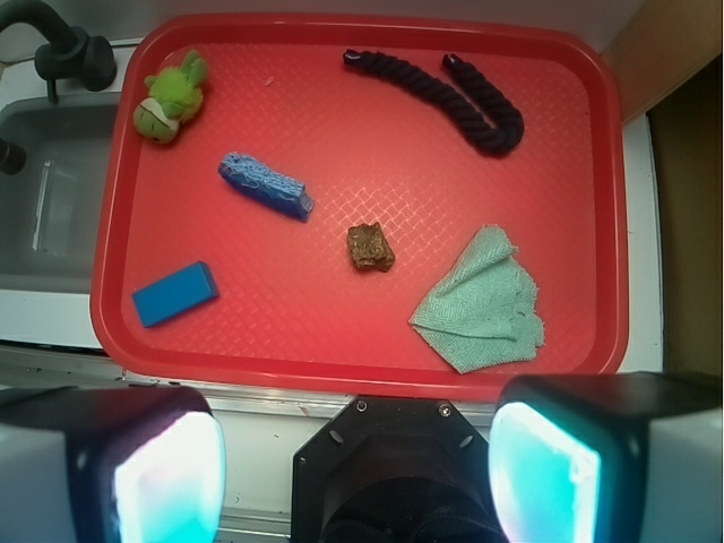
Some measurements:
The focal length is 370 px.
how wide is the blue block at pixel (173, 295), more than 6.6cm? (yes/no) no
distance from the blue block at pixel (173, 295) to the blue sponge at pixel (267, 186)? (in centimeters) 12.4cm
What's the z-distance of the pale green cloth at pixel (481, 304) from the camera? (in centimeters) 31.3cm
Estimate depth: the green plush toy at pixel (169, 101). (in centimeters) 32.3cm
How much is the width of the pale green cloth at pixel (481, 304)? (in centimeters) 10.0cm
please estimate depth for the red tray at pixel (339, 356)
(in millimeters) 319mm
